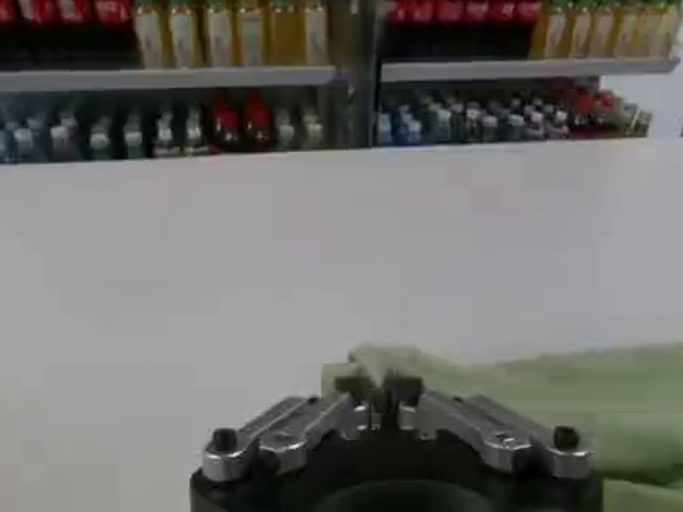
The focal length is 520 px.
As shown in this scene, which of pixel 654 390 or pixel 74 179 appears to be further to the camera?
pixel 74 179

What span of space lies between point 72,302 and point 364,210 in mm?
241

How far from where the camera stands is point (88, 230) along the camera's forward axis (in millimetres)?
413

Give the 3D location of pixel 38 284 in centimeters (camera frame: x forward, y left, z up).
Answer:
(35.3, 20.7, -1.9)

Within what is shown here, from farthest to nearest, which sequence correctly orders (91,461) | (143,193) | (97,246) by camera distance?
(143,193) > (97,246) > (91,461)

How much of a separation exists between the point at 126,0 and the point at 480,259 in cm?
102.2

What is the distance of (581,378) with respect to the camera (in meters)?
0.285

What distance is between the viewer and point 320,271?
378mm

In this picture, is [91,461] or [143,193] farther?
[143,193]

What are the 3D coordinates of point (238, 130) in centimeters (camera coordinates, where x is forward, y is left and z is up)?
(126.2, 24.9, 30.5)

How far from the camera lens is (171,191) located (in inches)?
18.76

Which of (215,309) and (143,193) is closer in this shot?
(215,309)

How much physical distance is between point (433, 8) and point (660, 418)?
1189 millimetres

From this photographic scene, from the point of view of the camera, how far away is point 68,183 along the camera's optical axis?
0.484 m

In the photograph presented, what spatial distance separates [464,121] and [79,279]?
1201mm

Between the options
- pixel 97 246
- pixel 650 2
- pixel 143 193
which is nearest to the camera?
pixel 97 246

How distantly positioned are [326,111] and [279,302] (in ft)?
3.466

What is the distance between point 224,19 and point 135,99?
38.3 centimetres

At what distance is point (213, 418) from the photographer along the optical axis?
0.862 feet

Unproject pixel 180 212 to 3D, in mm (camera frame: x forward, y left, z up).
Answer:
(446, 138, 38)

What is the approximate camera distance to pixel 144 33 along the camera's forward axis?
110.5cm

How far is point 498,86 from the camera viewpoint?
1.632 meters

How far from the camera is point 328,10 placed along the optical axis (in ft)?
3.861
